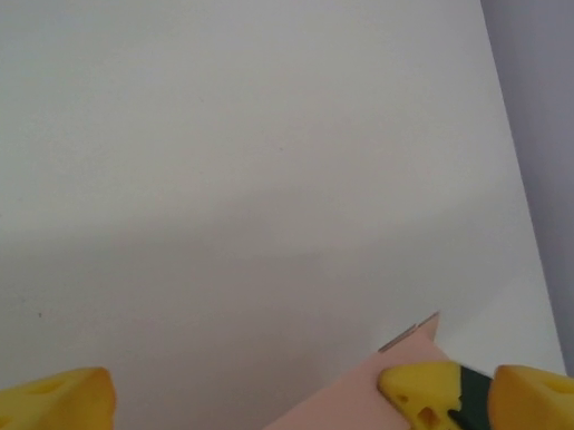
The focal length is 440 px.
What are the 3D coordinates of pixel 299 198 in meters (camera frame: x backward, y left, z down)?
(-0.343, -0.010, -0.012)

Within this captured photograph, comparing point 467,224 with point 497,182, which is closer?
point 467,224

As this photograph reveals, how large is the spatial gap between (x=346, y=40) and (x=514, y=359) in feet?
1.489

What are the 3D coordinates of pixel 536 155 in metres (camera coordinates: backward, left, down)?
(-0.701, -0.401, -0.095)

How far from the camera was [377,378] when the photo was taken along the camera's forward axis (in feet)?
0.613

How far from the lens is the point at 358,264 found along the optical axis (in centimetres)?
38.0

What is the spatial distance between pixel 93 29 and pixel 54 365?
7.26 inches

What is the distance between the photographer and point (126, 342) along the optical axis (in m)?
0.235

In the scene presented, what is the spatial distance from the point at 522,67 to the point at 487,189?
0.840 feet

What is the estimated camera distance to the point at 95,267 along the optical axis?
0.231 metres

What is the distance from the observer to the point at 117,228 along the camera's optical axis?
0.795 ft

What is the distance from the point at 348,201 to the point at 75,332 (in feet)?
0.791

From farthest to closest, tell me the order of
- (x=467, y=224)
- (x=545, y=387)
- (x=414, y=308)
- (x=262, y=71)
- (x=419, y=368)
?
1. (x=467, y=224)
2. (x=414, y=308)
3. (x=262, y=71)
4. (x=419, y=368)
5. (x=545, y=387)

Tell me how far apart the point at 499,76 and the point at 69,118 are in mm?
703

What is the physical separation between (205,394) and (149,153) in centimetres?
15.0

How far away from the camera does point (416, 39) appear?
512 millimetres

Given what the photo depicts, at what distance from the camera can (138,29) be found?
27.1 centimetres

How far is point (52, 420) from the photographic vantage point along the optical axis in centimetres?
7.1

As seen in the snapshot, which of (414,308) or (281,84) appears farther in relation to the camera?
(414,308)

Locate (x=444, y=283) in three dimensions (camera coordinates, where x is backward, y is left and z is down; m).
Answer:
(-0.471, -0.170, 0.075)

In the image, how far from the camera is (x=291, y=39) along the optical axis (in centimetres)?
36.5

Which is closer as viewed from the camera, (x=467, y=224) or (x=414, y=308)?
(x=414, y=308)

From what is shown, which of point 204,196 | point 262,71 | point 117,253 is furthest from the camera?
point 262,71
